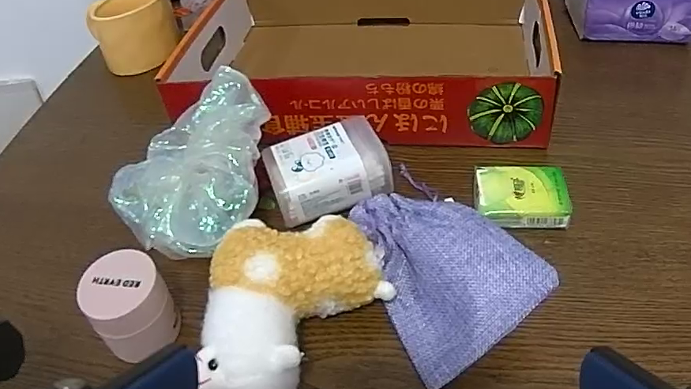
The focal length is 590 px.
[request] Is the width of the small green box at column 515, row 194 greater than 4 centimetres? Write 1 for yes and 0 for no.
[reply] 1
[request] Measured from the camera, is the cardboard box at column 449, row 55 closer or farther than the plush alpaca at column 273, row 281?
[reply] Farther.
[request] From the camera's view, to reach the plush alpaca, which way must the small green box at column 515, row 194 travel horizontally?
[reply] Left.
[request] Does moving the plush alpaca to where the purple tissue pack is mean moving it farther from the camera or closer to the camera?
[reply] Farther.
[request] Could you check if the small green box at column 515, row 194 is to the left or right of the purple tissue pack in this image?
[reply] Left.
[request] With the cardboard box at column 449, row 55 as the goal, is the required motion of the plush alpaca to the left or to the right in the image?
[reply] Right.
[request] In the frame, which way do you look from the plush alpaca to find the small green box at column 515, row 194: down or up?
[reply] Up.
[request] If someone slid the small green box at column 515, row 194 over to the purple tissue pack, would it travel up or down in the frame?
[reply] Up.
